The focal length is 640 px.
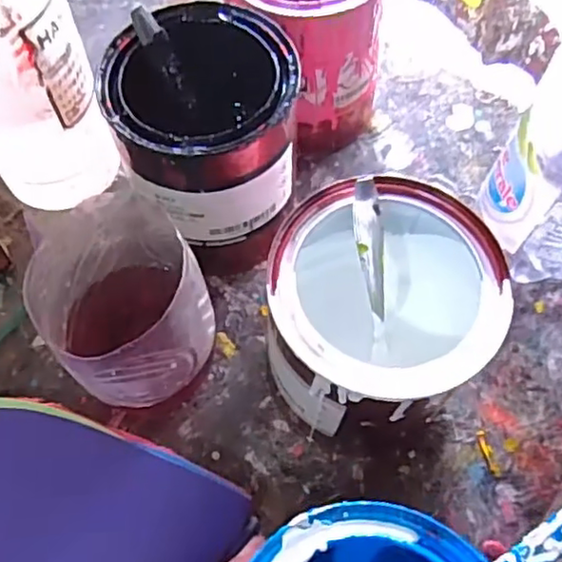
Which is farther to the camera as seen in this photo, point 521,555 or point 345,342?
point 345,342

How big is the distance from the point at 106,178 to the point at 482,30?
2.905ft

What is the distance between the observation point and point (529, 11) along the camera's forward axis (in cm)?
101.5

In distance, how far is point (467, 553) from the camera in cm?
24.5

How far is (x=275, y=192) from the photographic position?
389mm

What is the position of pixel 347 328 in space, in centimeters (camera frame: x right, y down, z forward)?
(3.9, 2.8, 37.6)

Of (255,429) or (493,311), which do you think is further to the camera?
(255,429)

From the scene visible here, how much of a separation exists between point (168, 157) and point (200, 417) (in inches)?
6.46

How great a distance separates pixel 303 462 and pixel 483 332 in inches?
6.08

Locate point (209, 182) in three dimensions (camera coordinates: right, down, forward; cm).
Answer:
(-4.0, -5.6, 35.8)

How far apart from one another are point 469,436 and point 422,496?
4.7 centimetres

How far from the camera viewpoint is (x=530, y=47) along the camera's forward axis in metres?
1.05

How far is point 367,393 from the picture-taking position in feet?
0.91

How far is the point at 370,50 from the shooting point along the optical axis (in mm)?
415

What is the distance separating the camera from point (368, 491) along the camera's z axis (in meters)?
0.38

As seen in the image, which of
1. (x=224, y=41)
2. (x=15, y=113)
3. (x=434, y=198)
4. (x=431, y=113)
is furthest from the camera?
(x=431, y=113)

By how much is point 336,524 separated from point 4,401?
0.727 ft

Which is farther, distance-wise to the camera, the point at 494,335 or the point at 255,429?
the point at 255,429

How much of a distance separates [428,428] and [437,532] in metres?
0.15

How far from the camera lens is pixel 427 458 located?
39.2 cm

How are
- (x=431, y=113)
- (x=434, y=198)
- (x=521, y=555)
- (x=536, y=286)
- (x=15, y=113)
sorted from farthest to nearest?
(x=431, y=113)
(x=536, y=286)
(x=15, y=113)
(x=434, y=198)
(x=521, y=555)

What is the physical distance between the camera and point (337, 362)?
282mm

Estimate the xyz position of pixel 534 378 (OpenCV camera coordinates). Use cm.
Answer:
(16.2, 6.2, 41.3)
